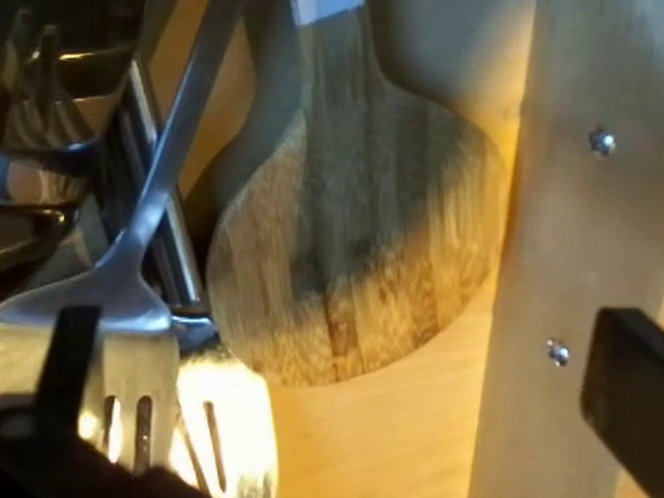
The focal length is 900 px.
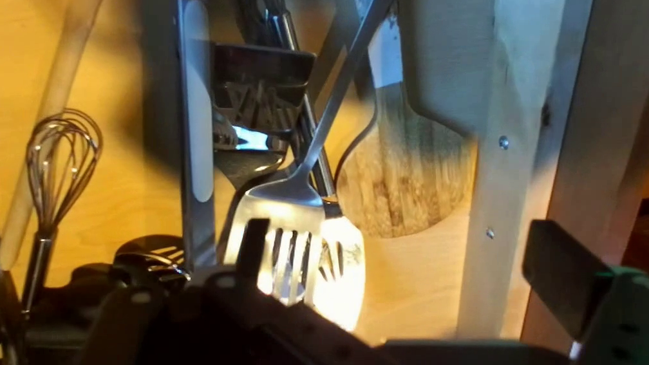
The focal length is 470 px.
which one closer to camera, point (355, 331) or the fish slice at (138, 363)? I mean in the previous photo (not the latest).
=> the fish slice at (138, 363)
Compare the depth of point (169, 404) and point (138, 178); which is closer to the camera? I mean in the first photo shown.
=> point (138, 178)
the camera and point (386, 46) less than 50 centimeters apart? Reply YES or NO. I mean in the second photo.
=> YES
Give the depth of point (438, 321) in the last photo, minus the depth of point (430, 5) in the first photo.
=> 17.3 centimeters
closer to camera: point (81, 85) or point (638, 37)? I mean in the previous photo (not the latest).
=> point (81, 85)
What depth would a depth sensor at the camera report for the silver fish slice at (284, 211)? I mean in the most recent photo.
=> about 34.3 centimeters
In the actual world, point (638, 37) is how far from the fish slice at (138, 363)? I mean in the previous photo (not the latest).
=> about 16.2 centimeters
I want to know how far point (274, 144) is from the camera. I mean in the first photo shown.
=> about 26.1 centimeters
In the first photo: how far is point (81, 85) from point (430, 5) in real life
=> about 11.1 centimeters
